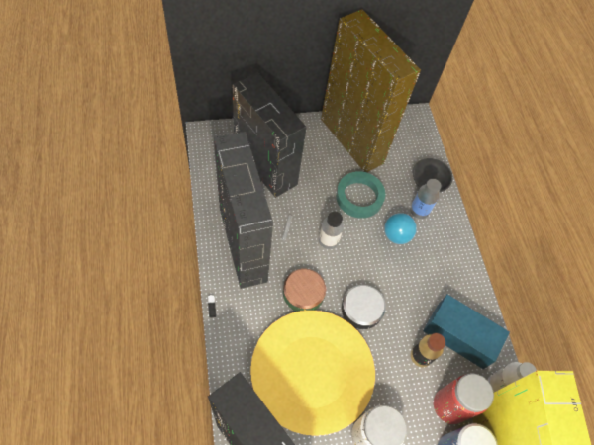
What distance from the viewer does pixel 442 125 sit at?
254.3cm

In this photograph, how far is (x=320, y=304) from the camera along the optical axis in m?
1.091

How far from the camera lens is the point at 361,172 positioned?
1.245 metres

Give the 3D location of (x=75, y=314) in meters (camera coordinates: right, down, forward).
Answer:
(-0.804, 0.337, 1.979)

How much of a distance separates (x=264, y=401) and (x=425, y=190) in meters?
0.537

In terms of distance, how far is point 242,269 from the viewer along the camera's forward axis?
102.9 centimetres

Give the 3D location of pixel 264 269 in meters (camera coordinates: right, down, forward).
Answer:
(-0.062, 0.091, 1.060)

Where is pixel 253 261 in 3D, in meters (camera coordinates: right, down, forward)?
(-0.080, 0.073, 1.013)

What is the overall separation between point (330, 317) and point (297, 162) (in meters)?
0.329

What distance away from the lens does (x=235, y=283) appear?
111.8 centimetres

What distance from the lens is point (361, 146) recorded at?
1229 mm

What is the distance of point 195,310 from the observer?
2025mm

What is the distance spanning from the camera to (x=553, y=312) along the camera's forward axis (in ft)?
7.015

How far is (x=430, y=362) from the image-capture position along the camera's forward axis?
1.033m
